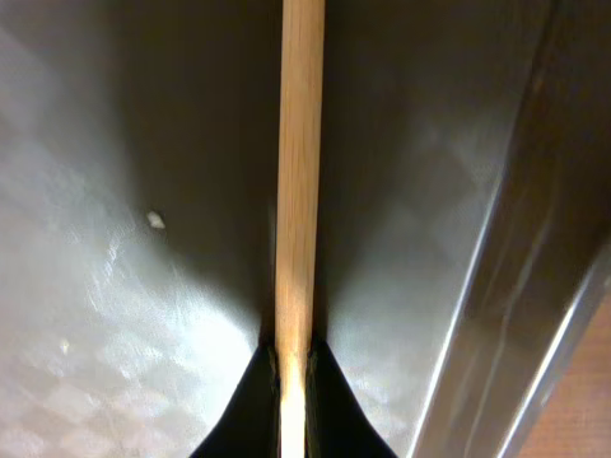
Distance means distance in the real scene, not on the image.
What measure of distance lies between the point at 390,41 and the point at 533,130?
0.03 meters

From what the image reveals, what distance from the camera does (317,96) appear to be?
6.7cm

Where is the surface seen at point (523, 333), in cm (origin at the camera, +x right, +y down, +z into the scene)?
(5.2, 2.5, 10.0)

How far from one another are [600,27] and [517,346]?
70 mm

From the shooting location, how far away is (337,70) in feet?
0.21

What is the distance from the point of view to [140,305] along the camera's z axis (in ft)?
0.29

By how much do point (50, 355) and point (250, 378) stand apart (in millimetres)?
52

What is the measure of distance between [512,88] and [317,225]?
0.04 m

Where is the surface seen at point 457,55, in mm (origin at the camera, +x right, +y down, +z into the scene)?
(24, -27, 66)

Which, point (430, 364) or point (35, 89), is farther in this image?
point (430, 364)

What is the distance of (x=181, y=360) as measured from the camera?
0.10 meters

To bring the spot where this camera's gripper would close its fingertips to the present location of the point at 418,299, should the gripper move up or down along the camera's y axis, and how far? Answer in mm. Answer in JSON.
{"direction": "up", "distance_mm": 19}

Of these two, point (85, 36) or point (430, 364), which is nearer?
point (85, 36)

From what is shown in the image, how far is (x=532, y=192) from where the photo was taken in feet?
0.26

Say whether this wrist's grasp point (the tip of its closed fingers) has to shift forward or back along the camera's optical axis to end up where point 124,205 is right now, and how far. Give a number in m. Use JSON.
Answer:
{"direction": "back", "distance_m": 0.020}

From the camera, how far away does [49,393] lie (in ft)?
0.33

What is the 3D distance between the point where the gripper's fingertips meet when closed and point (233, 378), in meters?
0.01

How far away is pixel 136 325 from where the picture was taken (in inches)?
3.55

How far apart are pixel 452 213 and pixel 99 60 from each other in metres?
0.07

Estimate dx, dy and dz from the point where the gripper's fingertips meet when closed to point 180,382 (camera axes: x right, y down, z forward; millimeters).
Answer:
(-26, 3, 6)

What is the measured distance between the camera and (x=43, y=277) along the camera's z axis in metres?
0.08

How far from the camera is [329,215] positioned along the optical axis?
78 millimetres

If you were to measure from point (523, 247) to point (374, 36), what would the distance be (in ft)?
0.17

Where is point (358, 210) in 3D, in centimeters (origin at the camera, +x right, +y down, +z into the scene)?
(1.0, -0.3, 7.8)

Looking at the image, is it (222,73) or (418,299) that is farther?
(418,299)
